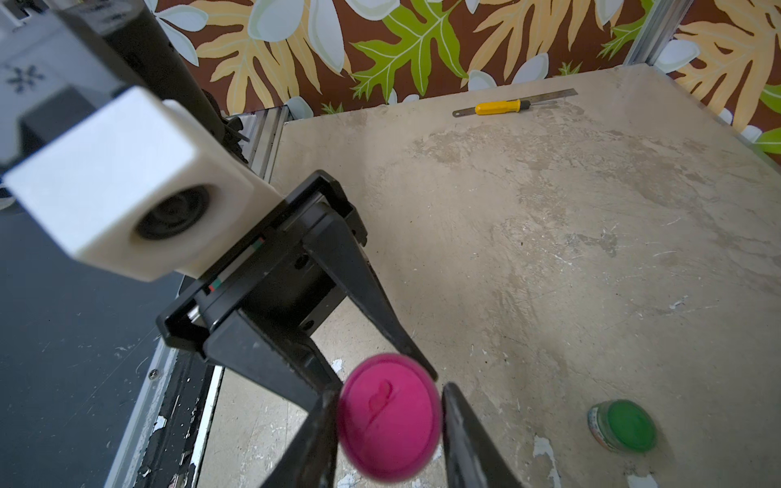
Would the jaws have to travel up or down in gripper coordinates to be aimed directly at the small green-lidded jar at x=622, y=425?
Shift down.
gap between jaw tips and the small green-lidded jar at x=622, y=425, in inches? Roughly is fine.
The small green-lidded jar at x=622, y=425 is 9 in away.
